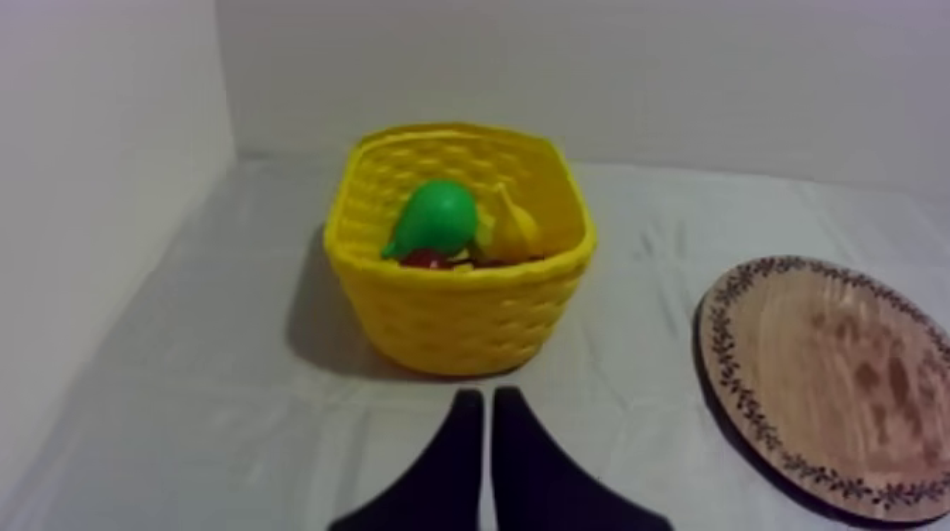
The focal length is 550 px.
Q: Which one is physically more compact, the yellow basket near (453, 318) or the green pear?
A. the green pear
B. the yellow basket
A: A
Q: To bring the yellow basket near (453, 318) over to the green pear, does the robot need to move it down or up in the image?
A. down
B. up
A: B
